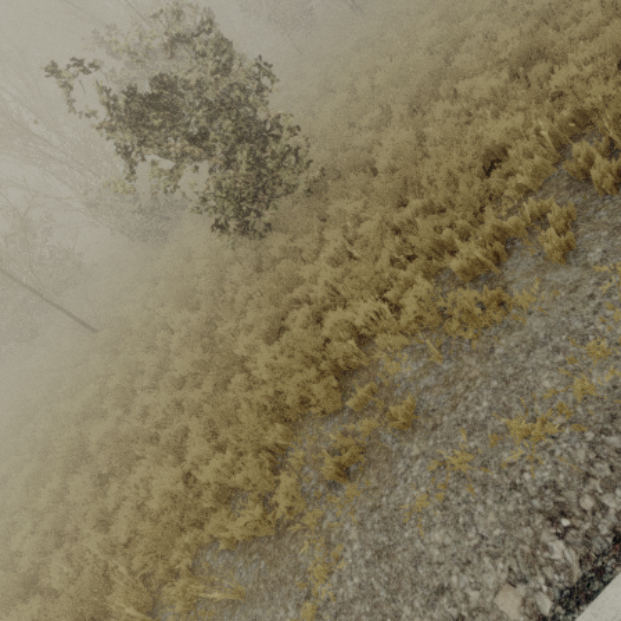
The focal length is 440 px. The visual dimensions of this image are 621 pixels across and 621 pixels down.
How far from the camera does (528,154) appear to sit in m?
5.79

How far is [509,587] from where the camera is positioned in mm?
3218

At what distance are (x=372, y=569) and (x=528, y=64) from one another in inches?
320

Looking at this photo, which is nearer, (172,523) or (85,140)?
(172,523)

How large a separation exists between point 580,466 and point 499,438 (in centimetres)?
69

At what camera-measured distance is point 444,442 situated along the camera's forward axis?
4.29m

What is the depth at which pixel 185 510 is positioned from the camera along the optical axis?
6.50 m

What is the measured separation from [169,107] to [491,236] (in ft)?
17.7

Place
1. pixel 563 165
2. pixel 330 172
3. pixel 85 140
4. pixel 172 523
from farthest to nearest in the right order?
pixel 85 140, pixel 330 172, pixel 172 523, pixel 563 165

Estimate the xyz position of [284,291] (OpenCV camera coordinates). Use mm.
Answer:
(-438, -352, 8172)

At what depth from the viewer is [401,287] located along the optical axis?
6.09 meters

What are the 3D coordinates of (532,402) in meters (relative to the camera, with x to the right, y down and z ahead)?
(2.03, 0.84, 3.90)

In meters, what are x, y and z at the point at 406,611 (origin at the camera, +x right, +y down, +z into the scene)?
(0.80, 2.44, 3.64)

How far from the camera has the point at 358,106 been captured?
437 inches

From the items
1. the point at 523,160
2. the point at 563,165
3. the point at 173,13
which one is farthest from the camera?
the point at 173,13

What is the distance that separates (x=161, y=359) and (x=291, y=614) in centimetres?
731

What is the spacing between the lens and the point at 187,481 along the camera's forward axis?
669 centimetres

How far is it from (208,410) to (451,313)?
4.01 metres

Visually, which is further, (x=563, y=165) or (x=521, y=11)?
(x=521, y=11)

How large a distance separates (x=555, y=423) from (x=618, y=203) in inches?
103

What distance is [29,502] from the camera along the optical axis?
9.98 meters
